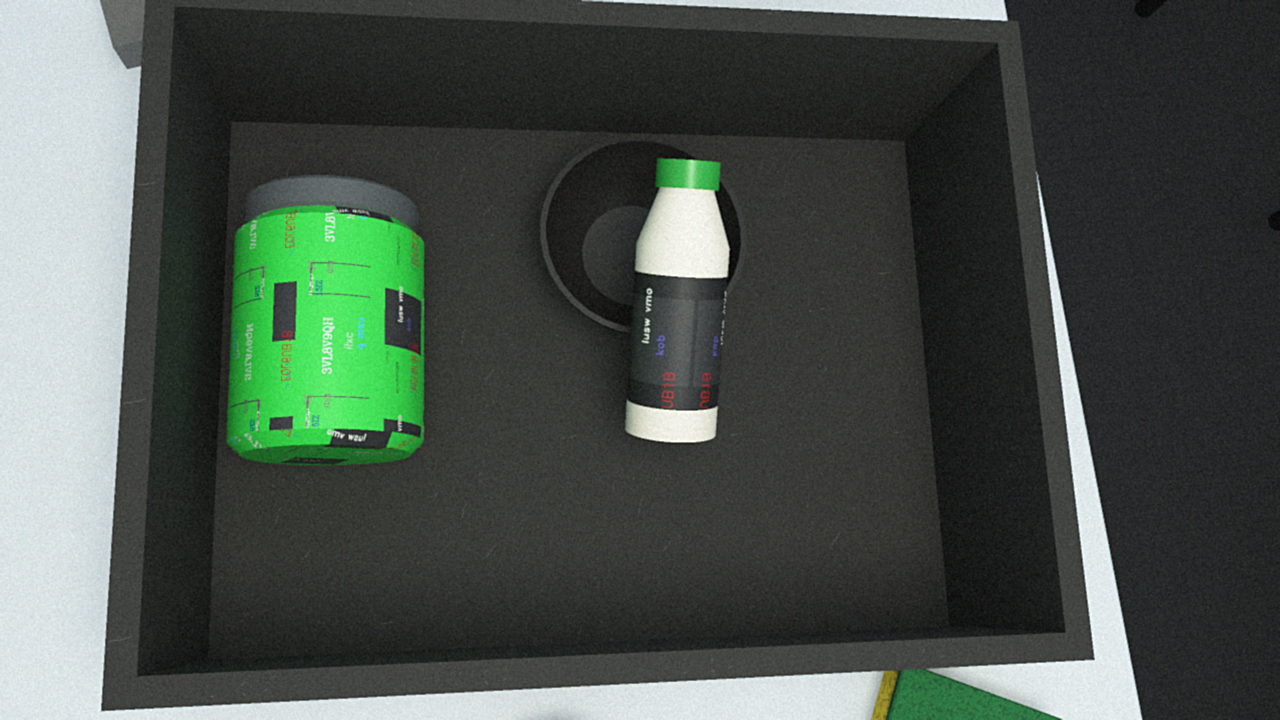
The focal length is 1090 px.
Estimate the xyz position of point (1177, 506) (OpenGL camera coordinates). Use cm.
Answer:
(74.5, -20.3, -151.5)

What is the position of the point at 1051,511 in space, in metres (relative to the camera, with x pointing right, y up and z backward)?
(0.181, -0.067, -0.480)

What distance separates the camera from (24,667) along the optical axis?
513 millimetres

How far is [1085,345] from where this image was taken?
5.070 feet

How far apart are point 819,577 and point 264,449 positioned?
28.7 cm

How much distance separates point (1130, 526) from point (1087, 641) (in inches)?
44.87

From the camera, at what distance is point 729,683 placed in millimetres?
561

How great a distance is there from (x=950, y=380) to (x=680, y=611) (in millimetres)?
187

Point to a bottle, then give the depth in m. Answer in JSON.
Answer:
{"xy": [678, 307], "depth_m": 0.503}

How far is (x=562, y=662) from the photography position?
17.10 inches

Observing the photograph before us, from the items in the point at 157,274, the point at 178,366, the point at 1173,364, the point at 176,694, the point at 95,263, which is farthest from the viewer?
the point at 1173,364

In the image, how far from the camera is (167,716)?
1.698ft

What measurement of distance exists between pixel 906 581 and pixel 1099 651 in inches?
4.55

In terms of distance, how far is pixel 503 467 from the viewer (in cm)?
56.3

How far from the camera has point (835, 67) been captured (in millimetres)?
545

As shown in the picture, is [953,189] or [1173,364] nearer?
[953,189]

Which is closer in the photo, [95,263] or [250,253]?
[250,253]

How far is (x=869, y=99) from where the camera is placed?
58.3cm
